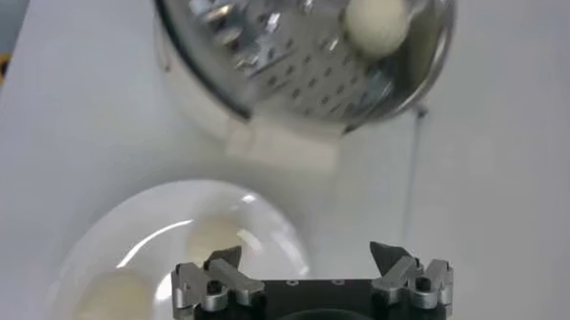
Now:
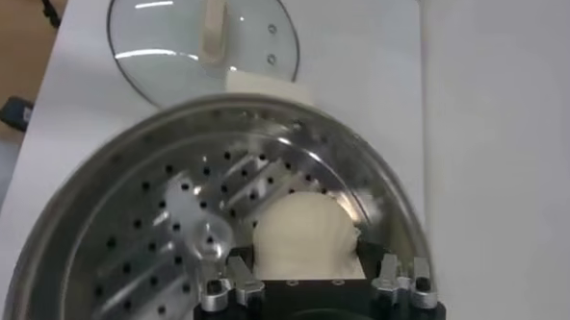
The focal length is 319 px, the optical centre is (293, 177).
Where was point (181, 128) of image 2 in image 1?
out of view
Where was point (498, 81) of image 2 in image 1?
out of view
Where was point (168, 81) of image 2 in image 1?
out of view
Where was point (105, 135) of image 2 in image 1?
out of view
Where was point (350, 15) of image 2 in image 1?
out of view
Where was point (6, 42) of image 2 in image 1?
out of view
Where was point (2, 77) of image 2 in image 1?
out of view
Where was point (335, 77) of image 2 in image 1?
out of view
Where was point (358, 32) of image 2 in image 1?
out of view
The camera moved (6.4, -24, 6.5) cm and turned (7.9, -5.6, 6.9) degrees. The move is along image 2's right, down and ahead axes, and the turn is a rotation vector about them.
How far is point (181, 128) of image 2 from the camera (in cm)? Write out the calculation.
In image 1: out of view, so can't triangulate
Depth by eye ~ 26.2 cm
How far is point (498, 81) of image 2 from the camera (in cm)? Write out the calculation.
In image 1: out of view, so can't triangulate
Depth by eye ~ 47.8 cm
